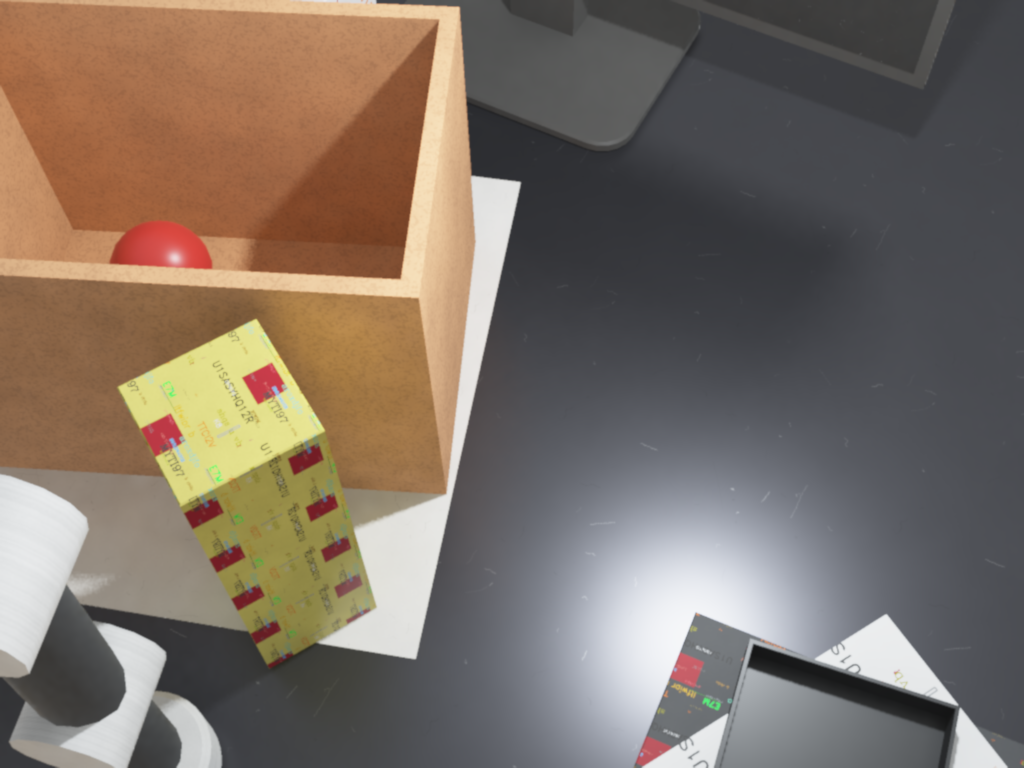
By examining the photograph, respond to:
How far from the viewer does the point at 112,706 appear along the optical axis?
1.973 ft

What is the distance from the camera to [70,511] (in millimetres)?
492

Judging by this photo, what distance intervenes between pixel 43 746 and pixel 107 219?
0.437 m

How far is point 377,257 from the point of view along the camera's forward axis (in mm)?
920

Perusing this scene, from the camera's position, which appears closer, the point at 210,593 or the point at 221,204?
the point at 210,593

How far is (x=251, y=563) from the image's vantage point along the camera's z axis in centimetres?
65.8

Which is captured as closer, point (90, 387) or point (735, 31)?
point (90, 387)

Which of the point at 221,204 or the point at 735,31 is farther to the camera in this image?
the point at 735,31

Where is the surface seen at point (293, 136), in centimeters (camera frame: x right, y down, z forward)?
(-13.9, -15.8, 83.2)

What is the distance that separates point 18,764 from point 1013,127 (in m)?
0.807

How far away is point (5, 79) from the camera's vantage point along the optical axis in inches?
31.77

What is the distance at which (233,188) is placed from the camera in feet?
2.895

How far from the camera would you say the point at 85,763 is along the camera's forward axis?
612 millimetres

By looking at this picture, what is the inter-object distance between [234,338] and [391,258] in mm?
307

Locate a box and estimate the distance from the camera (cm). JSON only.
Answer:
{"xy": [256, 488], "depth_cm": 60.4}

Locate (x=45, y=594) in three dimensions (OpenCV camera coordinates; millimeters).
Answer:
(-172, 78, 481)

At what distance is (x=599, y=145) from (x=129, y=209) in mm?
340

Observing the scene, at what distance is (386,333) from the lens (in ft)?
2.195
